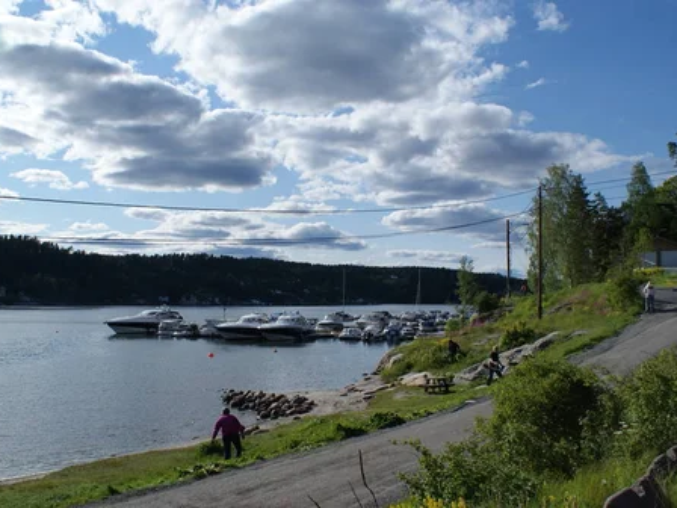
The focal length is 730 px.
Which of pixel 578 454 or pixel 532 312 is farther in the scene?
pixel 532 312

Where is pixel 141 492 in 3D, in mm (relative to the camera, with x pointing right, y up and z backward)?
(-4029, -4862, -14723)

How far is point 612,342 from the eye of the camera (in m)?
31.1

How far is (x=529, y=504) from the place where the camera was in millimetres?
7225

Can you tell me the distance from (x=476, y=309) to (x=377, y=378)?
67.2 feet

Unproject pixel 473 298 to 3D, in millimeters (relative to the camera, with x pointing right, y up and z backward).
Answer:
(11946, -3945, -64417)

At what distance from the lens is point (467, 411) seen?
21123 millimetres

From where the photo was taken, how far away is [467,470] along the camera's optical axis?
8.02 m

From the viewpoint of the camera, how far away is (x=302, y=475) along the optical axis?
14.8 metres

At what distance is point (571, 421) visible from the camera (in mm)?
10699

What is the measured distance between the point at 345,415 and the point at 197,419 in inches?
482

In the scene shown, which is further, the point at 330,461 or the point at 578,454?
the point at 330,461

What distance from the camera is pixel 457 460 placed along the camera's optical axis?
813 cm

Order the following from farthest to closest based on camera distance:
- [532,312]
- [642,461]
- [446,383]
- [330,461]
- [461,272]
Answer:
[461,272] > [532,312] > [446,383] > [330,461] > [642,461]

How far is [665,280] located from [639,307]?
1146 centimetres

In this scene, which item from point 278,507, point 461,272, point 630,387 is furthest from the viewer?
point 461,272

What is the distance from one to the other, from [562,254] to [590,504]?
197 ft

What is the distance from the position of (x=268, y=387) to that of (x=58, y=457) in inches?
949

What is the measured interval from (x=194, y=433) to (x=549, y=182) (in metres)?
43.6

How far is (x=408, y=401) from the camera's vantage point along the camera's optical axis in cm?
3026

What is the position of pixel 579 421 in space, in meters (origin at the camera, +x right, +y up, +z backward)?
(3.30, -2.29, -10.02)

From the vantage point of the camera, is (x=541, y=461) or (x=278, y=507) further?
(x=278, y=507)

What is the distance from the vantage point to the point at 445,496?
25.0 ft
